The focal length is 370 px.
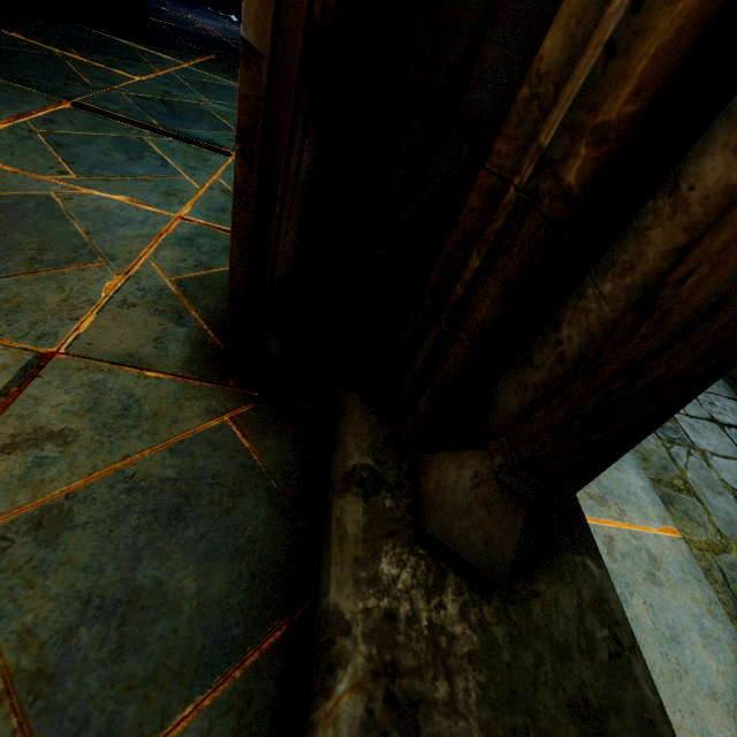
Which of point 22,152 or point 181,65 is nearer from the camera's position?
point 22,152

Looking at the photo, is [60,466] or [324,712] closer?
[324,712]

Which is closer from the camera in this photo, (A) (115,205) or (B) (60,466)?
(B) (60,466)

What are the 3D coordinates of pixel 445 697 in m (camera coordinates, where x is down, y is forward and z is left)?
(0.58, 0.65, -0.13)

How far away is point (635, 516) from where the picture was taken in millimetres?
2277

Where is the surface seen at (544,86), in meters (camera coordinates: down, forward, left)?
(-0.42, 0.55, -0.26)

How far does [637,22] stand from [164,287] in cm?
166

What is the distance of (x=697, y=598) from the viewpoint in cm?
200

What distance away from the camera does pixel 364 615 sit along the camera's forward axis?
0.69 meters

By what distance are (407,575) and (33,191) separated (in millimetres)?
2319

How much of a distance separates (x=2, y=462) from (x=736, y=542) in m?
4.32

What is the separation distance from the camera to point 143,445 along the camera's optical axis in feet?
3.52

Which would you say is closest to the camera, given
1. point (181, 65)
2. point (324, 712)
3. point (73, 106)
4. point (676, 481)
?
point (324, 712)

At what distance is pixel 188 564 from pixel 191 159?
2.64 m

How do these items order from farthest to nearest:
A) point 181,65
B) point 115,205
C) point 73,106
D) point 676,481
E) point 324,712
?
point 181,65, point 676,481, point 73,106, point 115,205, point 324,712

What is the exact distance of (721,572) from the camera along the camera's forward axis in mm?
2562

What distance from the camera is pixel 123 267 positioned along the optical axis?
158cm

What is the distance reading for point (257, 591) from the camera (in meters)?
0.91

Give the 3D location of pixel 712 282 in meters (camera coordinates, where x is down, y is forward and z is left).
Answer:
(-0.10, 0.43, -0.40)

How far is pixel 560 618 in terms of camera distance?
2.63ft

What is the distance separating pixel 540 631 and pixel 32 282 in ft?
6.34

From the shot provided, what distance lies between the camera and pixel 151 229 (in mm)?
1826

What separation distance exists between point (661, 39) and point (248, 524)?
1.19 m
